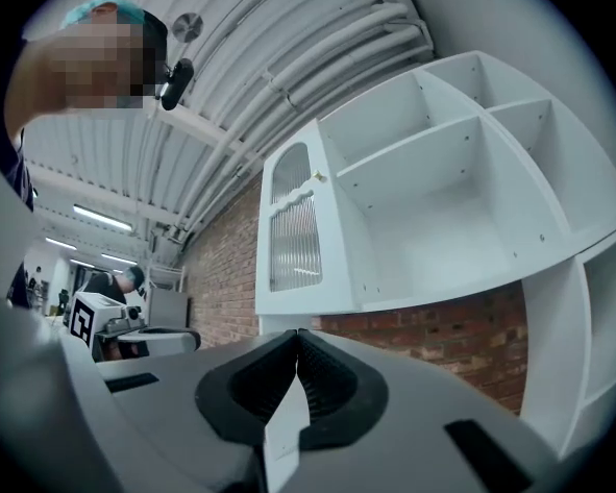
<question>How far is the door at column 294, row 231 away from point column 248, row 291?
Options: 0.24 m | 0.43 m | 1.40 m | 0.77 m</question>
<answer>0.77 m</answer>
<question>Work out whether point column 188, row 301 or point column 387, row 180 is the more distant one.
Options: point column 387, row 180 | point column 188, row 301</question>
<answer>point column 188, row 301</answer>
<question>Is point column 178, row 232 in front of the door at column 294, row 231, as seen from the camera?
Options: Yes | No</question>
<answer>No</answer>
<question>Can you measure point column 182, row 224 to point column 188, row 299?
Options: 1.14 m | 3.99 m | 0.61 m | 2.13 m</question>
<answer>1.14 m</answer>
<question>Estimate the distance from the camera to point column 188, row 299.
Options: 1.91 m | 1.19 m</question>
<answer>1.91 m</answer>
<question>Compute the depth of point column 360, row 206 in camera coordinates.
Options: 0.50 m | 0.28 m</question>
<answer>0.50 m</answer>
<question>Point column 248, row 291 is it farther from camera than point column 182, row 224?
Options: Yes | No</question>
<answer>No</answer>
